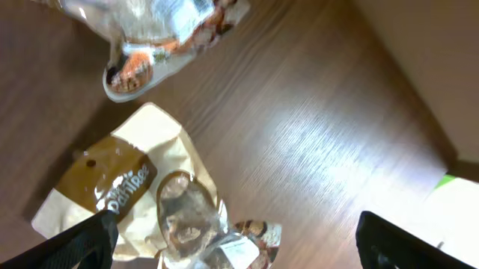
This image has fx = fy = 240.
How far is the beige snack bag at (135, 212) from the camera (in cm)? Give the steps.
Physical size ≈ 11.0 cm
Opposite edges: (86, 151), (164, 248)
Size in pixels = √((164 - 86)² + (248 - 151)²) = 124 px
Depth = focal length · physical size / size in pixels = 240 · 11.0 / 124 = 21.3 cm
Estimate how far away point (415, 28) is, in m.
0.258
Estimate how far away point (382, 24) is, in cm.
28.2
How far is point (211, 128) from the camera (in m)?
0.258
